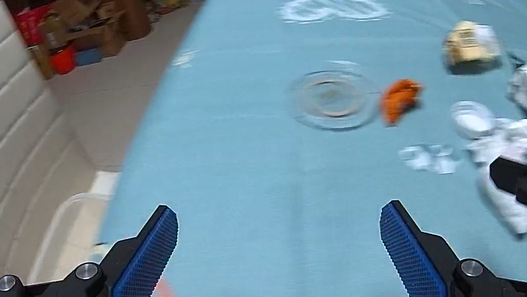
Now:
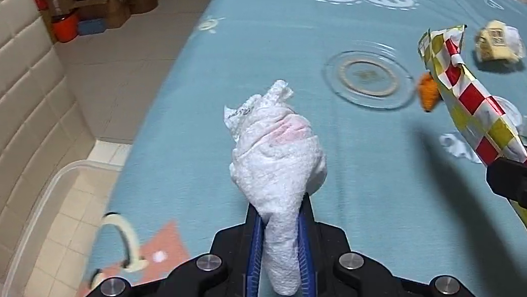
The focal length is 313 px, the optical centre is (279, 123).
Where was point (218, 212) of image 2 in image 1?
[189, 238]
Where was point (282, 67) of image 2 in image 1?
[251, 95]
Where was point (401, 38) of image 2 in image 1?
[369, 52]
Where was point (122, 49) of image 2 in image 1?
[120, 76]
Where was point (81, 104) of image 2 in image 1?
[84, 134]
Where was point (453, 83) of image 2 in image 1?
moved
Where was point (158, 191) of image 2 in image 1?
[138, 223]
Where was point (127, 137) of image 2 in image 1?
hidden
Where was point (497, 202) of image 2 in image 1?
[464, 212]
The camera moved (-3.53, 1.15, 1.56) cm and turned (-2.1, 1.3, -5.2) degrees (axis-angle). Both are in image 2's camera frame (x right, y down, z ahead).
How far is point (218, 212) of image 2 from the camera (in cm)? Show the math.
Same point in image 1: (189, 238)
Lens distortion: too large to triangulate
Depth by eye ≈ 18.2 cm
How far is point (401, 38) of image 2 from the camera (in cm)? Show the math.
Same point in image 1: (369, 52)
Lens distortion: too large to triangulate
Depth by eye ≈ 33.3 cm
